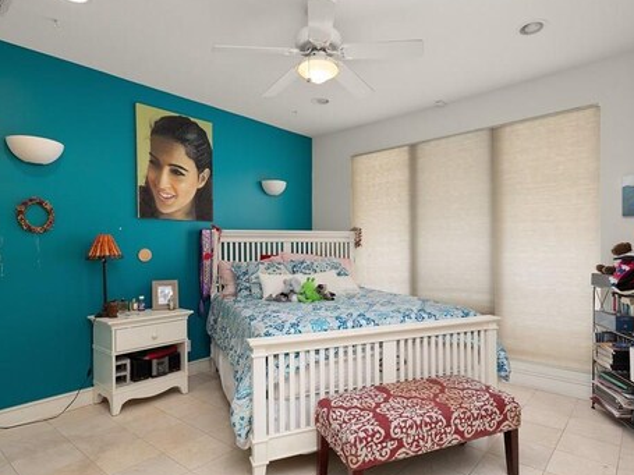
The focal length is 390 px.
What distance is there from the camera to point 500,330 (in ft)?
11.7

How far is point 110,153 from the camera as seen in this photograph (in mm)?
3420

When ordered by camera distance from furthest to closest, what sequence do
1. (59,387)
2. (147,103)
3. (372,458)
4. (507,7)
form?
(147,103) → (59,387) → (507,7) → (372,458)

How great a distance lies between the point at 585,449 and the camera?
228cm

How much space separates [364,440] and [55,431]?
232 cm

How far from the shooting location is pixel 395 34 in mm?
2696

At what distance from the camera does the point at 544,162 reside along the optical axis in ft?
10.9

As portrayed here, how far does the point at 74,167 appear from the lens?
321cm

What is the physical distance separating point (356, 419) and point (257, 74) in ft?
9.17

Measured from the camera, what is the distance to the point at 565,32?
265 cm

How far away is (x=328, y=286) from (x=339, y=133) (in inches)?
87.4

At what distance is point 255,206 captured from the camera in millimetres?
4514

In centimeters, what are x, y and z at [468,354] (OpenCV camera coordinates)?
(98, 76, 244)

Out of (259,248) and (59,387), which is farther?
(259,248)

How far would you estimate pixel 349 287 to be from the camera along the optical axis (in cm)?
367

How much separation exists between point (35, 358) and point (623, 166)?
4638mm

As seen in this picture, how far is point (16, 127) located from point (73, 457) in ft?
7.57

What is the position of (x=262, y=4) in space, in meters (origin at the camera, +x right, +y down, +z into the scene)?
(-0.32, -1.38, 2.41)

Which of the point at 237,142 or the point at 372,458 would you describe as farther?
the point at 237,142

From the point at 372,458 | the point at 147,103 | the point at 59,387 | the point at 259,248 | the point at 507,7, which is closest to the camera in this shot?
the point at 372,458

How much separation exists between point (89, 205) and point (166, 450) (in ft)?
6.64

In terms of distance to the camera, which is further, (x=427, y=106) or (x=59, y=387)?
(x=427, y=106)

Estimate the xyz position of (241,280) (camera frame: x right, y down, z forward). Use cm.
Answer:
(-69, 41, 366)
